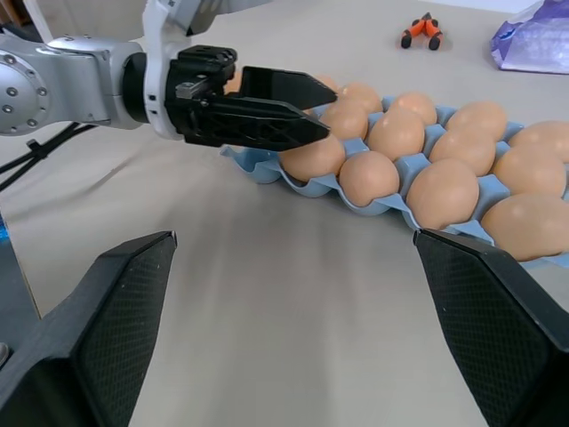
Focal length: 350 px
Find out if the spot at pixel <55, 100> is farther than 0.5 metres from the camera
No.
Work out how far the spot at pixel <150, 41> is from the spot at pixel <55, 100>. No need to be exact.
Roughly 0.08 metres.
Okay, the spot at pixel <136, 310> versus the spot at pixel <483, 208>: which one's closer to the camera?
The spot at pixel <136, 310>.
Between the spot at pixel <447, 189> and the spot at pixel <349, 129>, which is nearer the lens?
The spot at pixel <447, 189>.
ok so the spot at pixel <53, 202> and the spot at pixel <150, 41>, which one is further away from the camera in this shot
The spot at pixel <53, 202>.
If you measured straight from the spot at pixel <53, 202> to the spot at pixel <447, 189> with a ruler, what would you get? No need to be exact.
Roughly 0.32 metres.
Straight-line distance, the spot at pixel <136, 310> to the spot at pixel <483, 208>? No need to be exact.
Roughly 0.22 metres.
